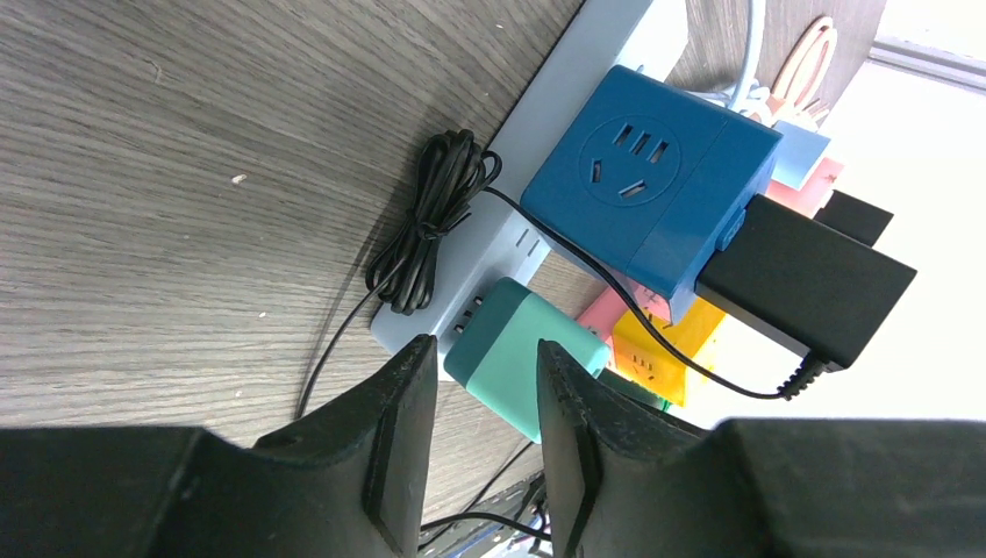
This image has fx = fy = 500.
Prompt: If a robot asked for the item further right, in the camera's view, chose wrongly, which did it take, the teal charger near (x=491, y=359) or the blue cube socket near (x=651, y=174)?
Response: the teal charger

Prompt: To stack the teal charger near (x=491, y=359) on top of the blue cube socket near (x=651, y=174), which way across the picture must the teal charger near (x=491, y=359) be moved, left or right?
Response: right

